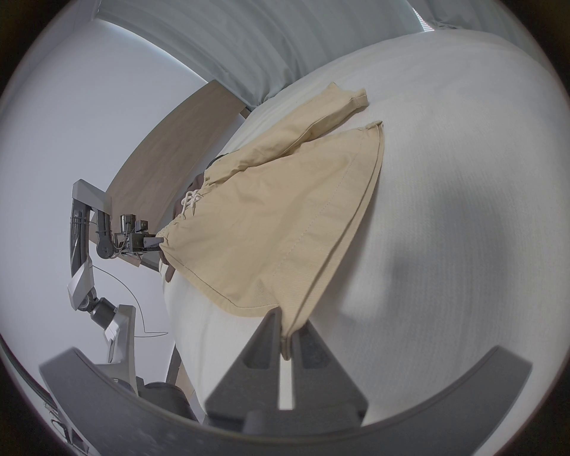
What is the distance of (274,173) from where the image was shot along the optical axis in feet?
0.696

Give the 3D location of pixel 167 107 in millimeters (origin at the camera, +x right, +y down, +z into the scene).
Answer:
(-865, -900, 781)

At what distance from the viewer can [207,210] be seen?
12.32 inches

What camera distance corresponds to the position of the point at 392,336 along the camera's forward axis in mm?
67

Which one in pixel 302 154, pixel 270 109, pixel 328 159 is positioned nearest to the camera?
pixel 328 159

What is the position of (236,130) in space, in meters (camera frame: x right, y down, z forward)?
(-0.402, -0.820, 1.129)

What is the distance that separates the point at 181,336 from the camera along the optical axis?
0.218 meters

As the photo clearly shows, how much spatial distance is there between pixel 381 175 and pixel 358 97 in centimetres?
13.9

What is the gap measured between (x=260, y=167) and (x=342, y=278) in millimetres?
225

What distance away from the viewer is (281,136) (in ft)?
0.752

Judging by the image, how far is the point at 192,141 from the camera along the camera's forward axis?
2.934ft

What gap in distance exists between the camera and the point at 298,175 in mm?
181

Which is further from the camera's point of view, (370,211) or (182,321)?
(182,321)

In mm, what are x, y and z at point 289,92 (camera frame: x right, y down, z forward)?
(30, -719, 650)

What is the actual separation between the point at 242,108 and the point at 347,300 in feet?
5.106

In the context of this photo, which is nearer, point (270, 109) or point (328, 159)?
point (328, 159)

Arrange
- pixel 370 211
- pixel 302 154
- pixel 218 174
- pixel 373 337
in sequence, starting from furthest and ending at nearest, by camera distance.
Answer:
pixel 218 174, pixel 302 154, pixel 370 211, pixel 373 337

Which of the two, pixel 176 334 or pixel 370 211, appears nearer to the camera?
pixel 370 211

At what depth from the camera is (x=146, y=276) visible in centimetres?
76.9

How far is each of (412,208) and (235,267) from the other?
0.185 m

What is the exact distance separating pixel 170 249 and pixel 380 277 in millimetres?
392

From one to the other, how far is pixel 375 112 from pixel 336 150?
0.309 feet

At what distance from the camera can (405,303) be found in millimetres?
71
